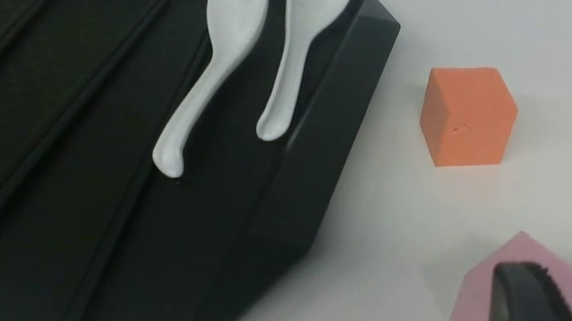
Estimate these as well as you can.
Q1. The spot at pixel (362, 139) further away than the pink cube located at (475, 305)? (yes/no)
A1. yes

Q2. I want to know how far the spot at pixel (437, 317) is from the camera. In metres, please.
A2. 0.265

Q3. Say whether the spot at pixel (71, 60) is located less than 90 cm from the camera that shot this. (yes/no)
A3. yes

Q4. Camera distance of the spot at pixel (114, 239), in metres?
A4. 0.284

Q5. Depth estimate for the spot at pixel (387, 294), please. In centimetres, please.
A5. 27.4

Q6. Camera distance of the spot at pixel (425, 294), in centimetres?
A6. 27.3

